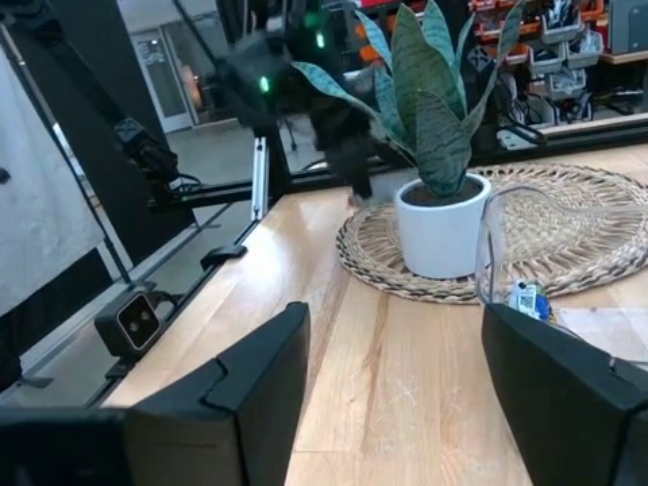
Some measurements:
From the look of it, the spot at pixel 597,58 is 192.6 centimeters from the camera.
Looking at the spot at pixel 246,308 and the spot at pixel 613,461, the camera sits closer to the spot at pixel 613,461.
Of the pair the spot at pixel 108,439 and the spot at pixel 42,178, the one farther out is the spot at pixel 42,178.
